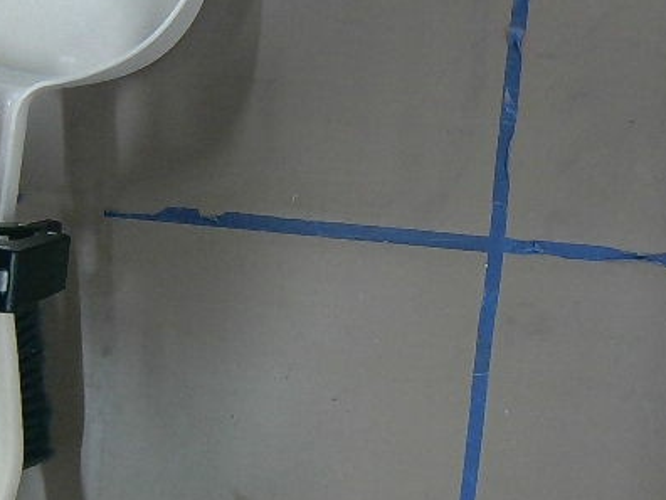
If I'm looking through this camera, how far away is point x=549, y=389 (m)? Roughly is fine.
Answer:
Somewhere near 0.50 meters.
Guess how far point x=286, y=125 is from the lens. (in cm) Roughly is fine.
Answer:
50 centimeters or so.
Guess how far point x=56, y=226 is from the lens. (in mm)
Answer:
Approximately 440 millimeters.
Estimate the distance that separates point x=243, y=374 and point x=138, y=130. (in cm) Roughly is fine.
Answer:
Approximately 17 centimeters.
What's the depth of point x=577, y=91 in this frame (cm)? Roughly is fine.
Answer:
About 49 centimeters.
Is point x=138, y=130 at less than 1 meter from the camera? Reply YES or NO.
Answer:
YES.
